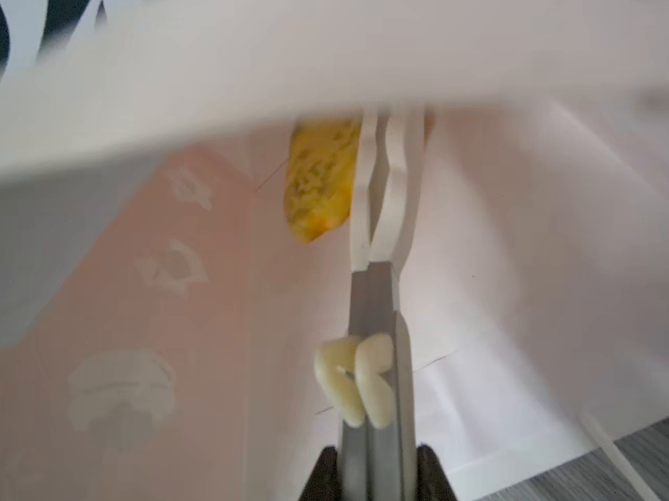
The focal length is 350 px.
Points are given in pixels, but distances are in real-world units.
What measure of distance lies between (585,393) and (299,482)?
0.166 metres

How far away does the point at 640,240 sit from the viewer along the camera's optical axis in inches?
5.34

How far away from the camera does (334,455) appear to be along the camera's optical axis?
8.5cm

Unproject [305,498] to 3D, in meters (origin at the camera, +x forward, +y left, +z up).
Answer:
(0.073, 0.006, -0.049)

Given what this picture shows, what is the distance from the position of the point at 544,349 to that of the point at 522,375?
0.61 inches

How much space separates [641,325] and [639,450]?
4.6cm

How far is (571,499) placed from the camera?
128mm

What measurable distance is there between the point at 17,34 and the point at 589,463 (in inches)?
21.99

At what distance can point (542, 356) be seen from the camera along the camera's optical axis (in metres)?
0.148

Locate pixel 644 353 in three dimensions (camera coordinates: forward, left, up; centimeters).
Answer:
(12.5, -12.6, -3.9)

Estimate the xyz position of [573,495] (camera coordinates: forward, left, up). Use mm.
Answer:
(128, -98, -94)

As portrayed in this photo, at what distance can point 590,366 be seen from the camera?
0.445ft

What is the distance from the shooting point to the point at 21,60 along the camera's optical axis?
399 millimetres

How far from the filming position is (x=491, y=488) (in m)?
0.148

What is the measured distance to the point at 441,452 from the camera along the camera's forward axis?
166mm

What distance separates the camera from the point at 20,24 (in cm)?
38.4

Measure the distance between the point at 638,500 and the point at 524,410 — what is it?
47mm
